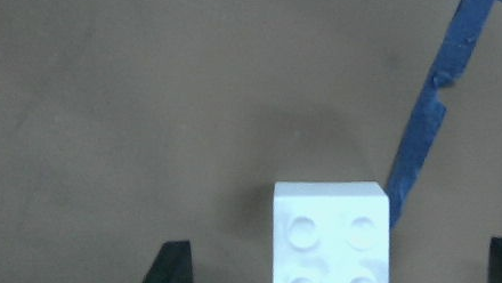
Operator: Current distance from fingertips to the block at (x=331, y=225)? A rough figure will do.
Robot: 2 centimetres
